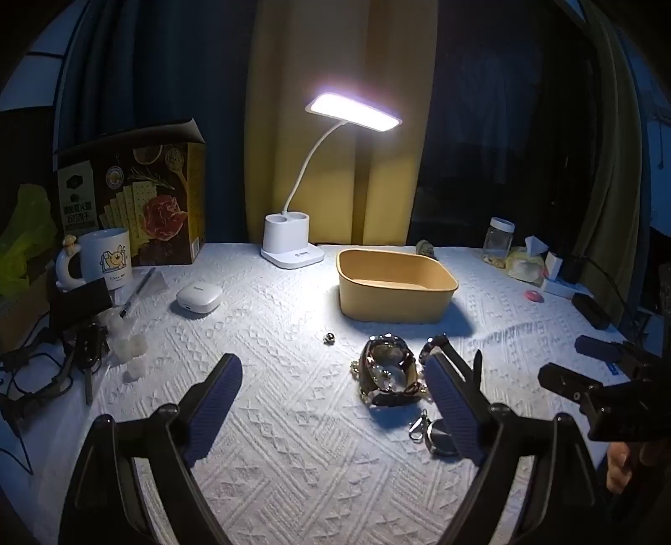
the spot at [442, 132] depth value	0.532 m.
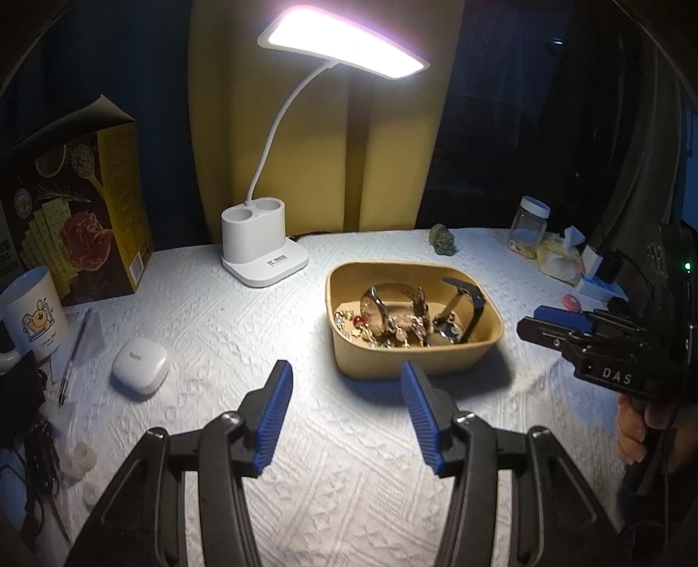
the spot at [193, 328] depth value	0.249 m.
